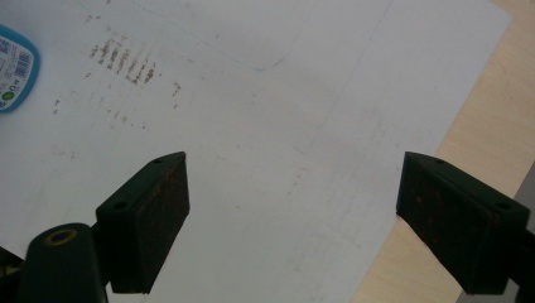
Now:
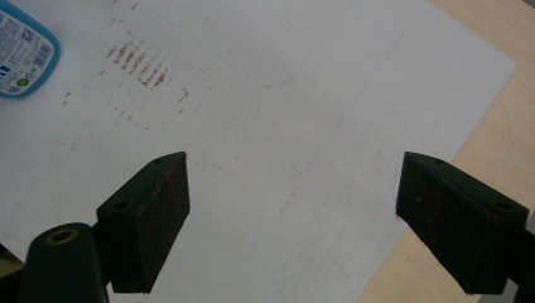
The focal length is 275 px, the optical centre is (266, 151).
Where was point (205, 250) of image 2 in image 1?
[219, 239]
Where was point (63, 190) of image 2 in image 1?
[71, 198]
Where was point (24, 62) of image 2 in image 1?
[5, 75]
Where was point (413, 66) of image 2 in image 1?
[406, 30]
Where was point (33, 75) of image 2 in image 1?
[17, 86]
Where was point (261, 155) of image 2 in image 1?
[263, 141]
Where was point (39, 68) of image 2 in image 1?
[22, 79]
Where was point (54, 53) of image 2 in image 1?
[35, 61]
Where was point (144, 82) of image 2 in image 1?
[133, 80]
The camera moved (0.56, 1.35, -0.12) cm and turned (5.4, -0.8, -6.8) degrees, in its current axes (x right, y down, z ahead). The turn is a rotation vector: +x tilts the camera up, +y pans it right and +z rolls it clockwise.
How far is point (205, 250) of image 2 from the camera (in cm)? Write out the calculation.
Match in image 1: (219, 239)
Lens distortion: small
Corrected for the turn = (219, 239) rotated by (-5.4, 0.8, 6.8) degrees = (209, 262)
Disparity in y = 262 − 250 = 12 px
Pixels from centre = 262 − 151 = 111 px
Depth = (focal length × move down − pixels from centre × move ahead) / disparity = (275 × 1.35 − 111 × (-0.12)) / 12 = (371.25 − (-13.32)) / 12 = 384.57 / 12 = 32.0 cm
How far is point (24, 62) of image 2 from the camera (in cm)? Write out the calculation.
Match in image 1: (5, 75)
Lens distortion: small
Corrected for the turn = (5, 75) rotated by (-5.4, 0.8, 6.8) degrees = (28, 74)
Disparity in y = 74 − 62 = 12 px
Pixels from centre = 74 − 151 = -77 px
Depth = (focal length × move down − pixels from centre × move ahead) / disparity = (275 × 1.35 − (-77) × (-0.12)) / 12 = (371.25 − 9.24) / 12 = 362.01 / 12 = 30.2 cm
